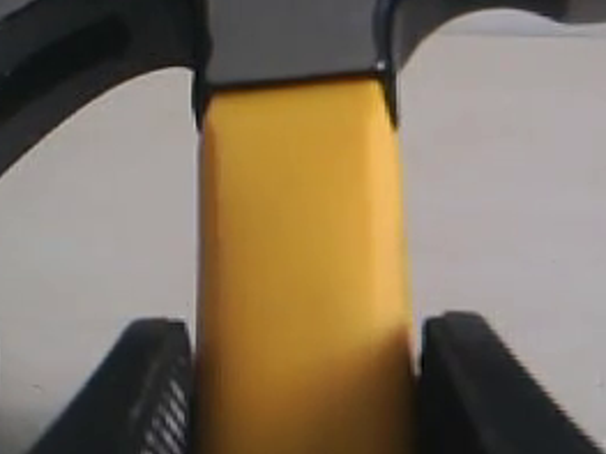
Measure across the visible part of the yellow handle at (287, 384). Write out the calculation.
True span ≈ 1.9 cm
Edge pixels: (196, 390), (410, 377)
Span in pixels = √((410 − 196)² + (390 − 377)²) = 214 px
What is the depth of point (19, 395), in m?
0.44
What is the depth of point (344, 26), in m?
0.12
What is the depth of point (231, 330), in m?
0.10
